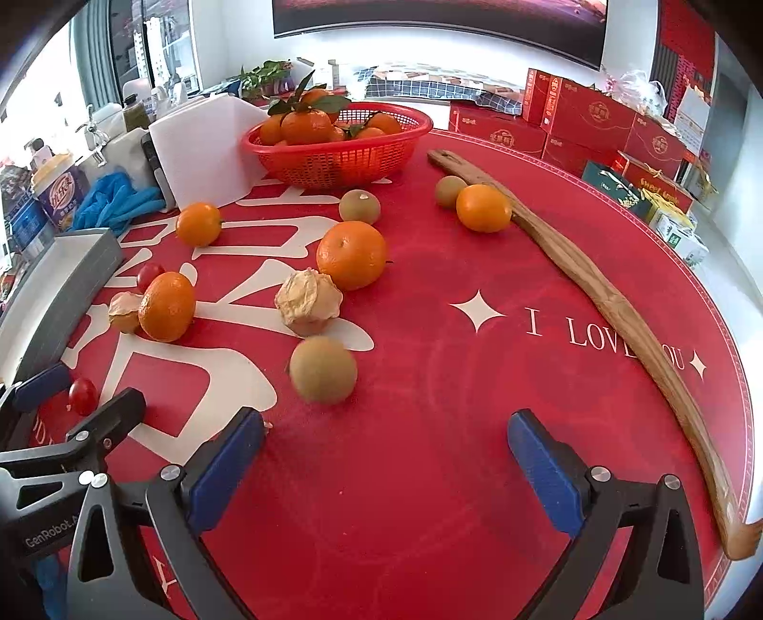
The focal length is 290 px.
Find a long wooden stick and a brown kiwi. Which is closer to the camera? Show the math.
Long wooden stick: pixel (606, 296), depth: about 14.6 cm
Brown kiwi: pixel (323, 370), depth: about 10.6 cm
Comparison: 10.6 < 14.6
Closer to the camera: brown kiwi
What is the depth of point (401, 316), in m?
0.146
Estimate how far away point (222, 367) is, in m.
0.127
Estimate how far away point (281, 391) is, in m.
0.121
